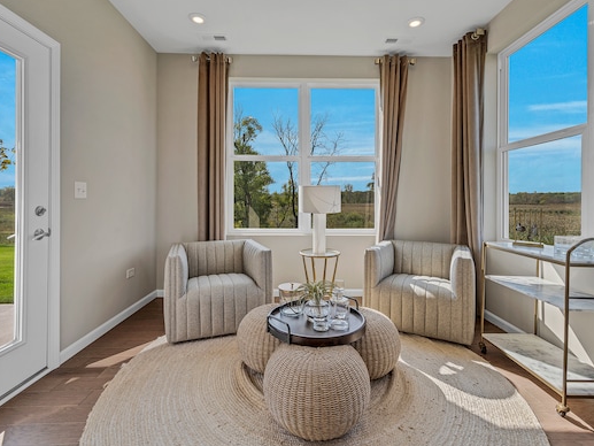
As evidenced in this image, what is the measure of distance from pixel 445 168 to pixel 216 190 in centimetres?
249

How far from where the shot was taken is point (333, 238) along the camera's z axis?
12.2ft

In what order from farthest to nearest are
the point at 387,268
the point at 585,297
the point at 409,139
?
the point at 409,139 → the point at 387,268 → the point at 585,297

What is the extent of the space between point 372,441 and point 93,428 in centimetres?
134

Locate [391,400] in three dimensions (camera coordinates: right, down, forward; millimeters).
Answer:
(524, 977, 1780)

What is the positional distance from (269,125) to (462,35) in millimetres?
2170

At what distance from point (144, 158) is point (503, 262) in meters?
3.64

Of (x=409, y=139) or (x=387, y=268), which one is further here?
(x=409, y=139)

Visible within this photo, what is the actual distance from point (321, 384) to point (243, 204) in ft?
8.70

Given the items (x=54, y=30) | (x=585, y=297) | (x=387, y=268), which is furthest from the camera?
(x=387, y=268)

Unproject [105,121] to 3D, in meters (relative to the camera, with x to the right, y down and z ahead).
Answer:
(-1.58, -0.85, 2.79)

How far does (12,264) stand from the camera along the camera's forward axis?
1974mm

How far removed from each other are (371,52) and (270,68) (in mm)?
1120

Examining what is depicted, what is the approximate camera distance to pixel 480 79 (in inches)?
118

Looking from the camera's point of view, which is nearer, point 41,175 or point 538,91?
point 41,175

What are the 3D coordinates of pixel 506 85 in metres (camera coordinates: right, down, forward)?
(2.00, -1.31, 2.96)

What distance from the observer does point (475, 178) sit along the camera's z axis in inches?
117

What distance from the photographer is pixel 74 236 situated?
2.46 m

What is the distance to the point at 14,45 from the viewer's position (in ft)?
6.31

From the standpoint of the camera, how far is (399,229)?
3.57 metres

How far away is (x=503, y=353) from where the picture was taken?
7.62 ft

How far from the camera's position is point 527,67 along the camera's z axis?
8.84 feet
